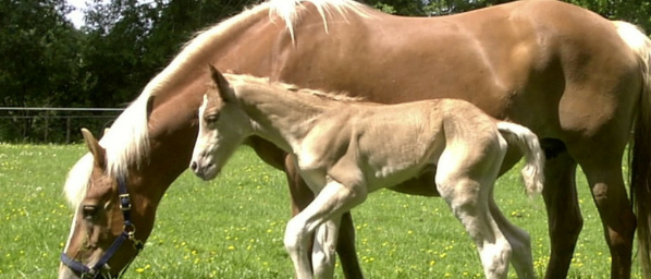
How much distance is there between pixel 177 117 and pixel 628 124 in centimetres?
258

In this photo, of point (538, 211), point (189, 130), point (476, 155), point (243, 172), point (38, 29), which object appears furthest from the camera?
point (38, 29)

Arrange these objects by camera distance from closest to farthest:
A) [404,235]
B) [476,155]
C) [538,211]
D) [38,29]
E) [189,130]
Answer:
1. [476,155]
2. [189,130]
3. [404,235]
4. [538,211]
5. [38,29]

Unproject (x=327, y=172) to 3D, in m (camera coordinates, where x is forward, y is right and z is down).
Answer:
(4.61, 0.01, 0.16)

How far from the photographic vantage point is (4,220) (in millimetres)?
10231

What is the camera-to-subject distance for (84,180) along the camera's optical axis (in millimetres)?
5353

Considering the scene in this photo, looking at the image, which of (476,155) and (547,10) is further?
(547,10)

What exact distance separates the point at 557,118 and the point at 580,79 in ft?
0.84

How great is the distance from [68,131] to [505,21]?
2332cm

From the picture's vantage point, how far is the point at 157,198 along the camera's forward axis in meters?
5.41

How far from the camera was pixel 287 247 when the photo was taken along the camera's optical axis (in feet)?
14.9

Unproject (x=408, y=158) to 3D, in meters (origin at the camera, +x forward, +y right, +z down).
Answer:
(4.61, 0.41, 0.09)

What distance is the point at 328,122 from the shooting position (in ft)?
15.3

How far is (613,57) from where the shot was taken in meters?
5.39

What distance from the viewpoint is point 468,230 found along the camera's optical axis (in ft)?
14.8

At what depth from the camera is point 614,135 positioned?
17.5 ft

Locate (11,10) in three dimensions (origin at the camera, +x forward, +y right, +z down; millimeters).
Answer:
(29947, -9625, -3945)

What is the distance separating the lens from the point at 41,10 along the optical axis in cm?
3063

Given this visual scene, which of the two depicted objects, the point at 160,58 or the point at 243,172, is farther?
the point at 160,58

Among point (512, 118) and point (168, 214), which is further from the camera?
point (168, 214)

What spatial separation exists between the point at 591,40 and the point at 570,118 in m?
0.46

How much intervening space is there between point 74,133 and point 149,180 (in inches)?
901

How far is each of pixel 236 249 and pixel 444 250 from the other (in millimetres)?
2008
